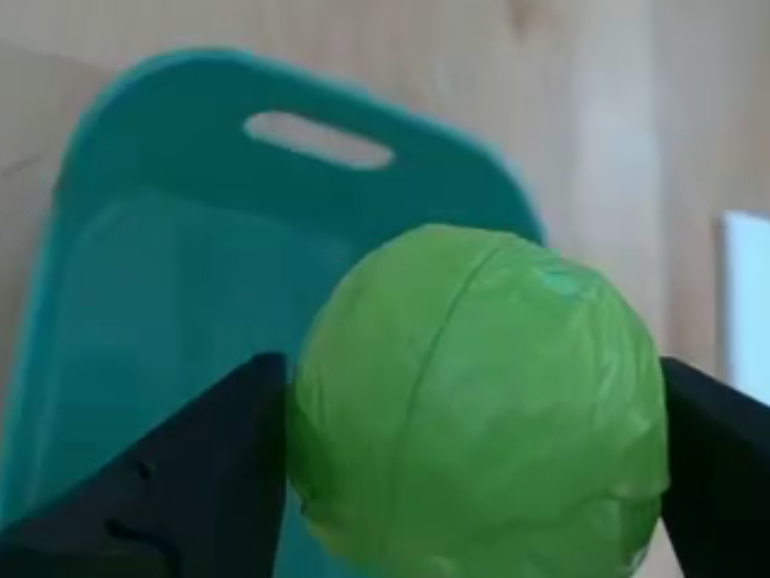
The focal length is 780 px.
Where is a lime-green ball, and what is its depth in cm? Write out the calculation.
Position in the image: (480, 463)
Opposite edges: (302, 357), (660, 500)
Size in the image = √((660 - 302)² + (500 - 357)²) = 386 px
Physical size ≈ 4.5 cm
Distance from the camera = focal length × physical size / size in the image = 780 × 4.5 / 386 = 9.1 cm
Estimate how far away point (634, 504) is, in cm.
8.7
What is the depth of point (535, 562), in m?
0.085
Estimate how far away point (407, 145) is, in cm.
16.8
